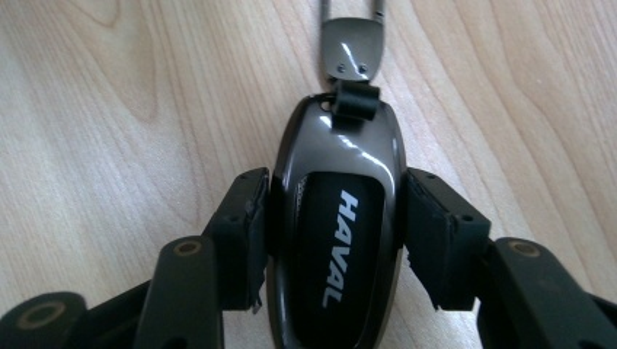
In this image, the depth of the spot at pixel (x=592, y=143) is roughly 0.108 meters.
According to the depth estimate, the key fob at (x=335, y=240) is 0.084 meters from the camera.
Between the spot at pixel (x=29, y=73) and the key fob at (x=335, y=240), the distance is 0.121 meters.
